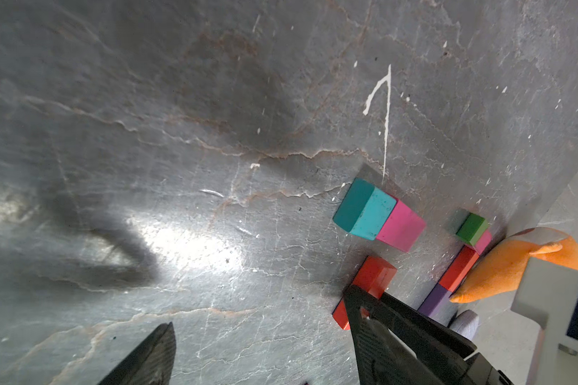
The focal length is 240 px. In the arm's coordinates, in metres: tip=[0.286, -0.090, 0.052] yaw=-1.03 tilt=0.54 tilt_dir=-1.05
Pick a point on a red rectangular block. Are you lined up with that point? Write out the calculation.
Red rectangular block: at (450, 281)
Going straight down, the gripper lands at: (229, 276)
Error right in the picture ≈ 0.303 m
Error up in the picture ≈ -0.147 m
Picture right, in the arm's axes = (cos(yaw), sin(yaw)) = (cos(-1.03), sin(-1.03)) = (0.515, -0.857)
Picture up, in the arm's axes = (-sin(yaw), cos(yaw)) = (0.857, 0.515)
Move = error right * picture right + error up * picture up = 0.303 * (0.515, -0.857) + (-0.147) * (0.857, 0.515) = (0.030, -0.335) m
Goal = tip + move = (0.286, -0.090) + (0.030, -0.335) = (0.316, -0.425) m
Length of the move = sqrt(0.030^2 + (-0.335)^2) = 0.336 m
Lined up (within 0.02 m)? 0.336 >= 0.02, so no
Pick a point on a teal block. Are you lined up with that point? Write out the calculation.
Teal block: at (367, 206)
Going straight down, the gripper lands at: (229, 276)
Error right in the picture ≈ 0.078 m
Error up in the picture ≈ 0.025 m
Picture right, in the arm's axes = (cos(yaw), sin(yaw)) = (cos(-1.03), sin(-1.03)) = (0.515, -0.857)
Picture up, in the arm's axes = (-sin(yaw), cos(yaw)) = (0.857, 0.515)
Move = error right * picture right + error up * picture up = 0.078 * (0.515, -0.857) + 0.025 * (0.857, 0.515) = (0.062, -0.054) m
Goal = tip + move = (0.286, -0.090) + (0.062, -0.054) = (0.348, -0.144) m
Length of the move = sqrt(0.062^2 + (-0.054)^2) = 0.082 m
Lined up (within 0.02 m)? 0.082 >= 0.02, so no
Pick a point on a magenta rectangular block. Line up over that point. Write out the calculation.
Magenta rectangular block: at (485, 238)
Going straight down, the gripper lands at: (229, 276)
Error right in the picture ≈ 0.338 m
Error up in the picture ≈ -0.090 m (measured parallel to the ground, though from here the point appears above the landing spot)
Picture right, in the arm's axes = (cos(yaw), sin(yaw)) = (cos(-1.03), sin(-1.03)) = (0.515, -0.857)
Picture up, in the arm's axes = (-sin(yaw), cos(yaw)) = (0.857, 0.515)
Move = error right * picture right + error up * picture up = 0.338 * (0.515, -0.857) + (-0.090) * (0.857, 0.515) = (0.097, -0.336) m
Goal = tip + move = (0.286, -0.090) + (0.097, -0.336) = (0.383, -0.426) m
Length of the move = sqrt(0.097^2 + (-0.336)^2) = 0.350 m
Lined up before moving (within 0.02 m)? 0.350 >= 0.02, so no
